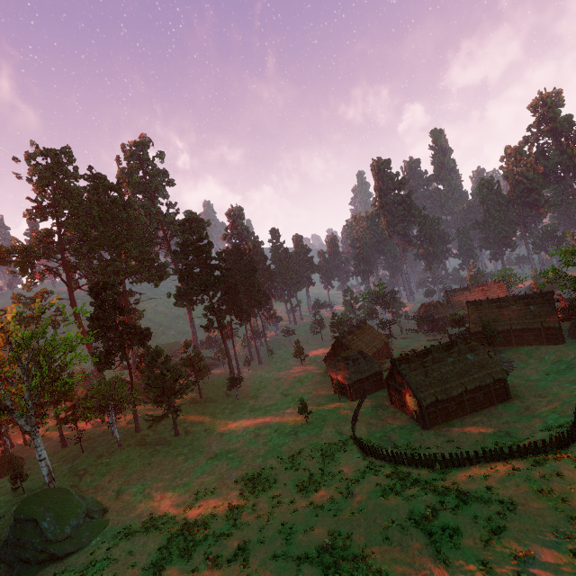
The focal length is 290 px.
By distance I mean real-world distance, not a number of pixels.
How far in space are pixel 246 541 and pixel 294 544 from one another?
426 centimetres

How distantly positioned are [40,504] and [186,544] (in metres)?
16.6

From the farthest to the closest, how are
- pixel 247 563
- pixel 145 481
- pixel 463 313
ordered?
pixel 463 313
pixel 145 481
pixel 247 563

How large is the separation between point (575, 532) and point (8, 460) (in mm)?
58029

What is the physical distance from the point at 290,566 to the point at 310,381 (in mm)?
34598

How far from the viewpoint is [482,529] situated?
18234 mm

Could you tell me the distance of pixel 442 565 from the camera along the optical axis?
1731 cm

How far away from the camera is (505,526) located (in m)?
18.0

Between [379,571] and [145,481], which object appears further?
[145,481]

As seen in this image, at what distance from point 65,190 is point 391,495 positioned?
69863 millimetres

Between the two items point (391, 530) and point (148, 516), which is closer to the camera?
point (391, 530)

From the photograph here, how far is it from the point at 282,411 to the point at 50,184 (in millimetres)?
63164

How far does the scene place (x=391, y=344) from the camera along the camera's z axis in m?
66.3

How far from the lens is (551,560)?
16.1 meters

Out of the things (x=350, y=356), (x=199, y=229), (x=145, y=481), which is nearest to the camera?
(x=145, y=481)

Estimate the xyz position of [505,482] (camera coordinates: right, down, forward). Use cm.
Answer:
(1586, 1422, 2102)

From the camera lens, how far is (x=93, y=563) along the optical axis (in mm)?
24484

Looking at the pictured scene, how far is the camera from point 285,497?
27.6 m

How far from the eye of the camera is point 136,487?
1352 inches

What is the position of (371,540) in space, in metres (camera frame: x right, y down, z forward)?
(5.95, 18.05, 20.59)

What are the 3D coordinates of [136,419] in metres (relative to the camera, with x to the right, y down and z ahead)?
(-23.51, 20.44, 44.66)

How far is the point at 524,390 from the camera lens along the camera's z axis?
122 feet
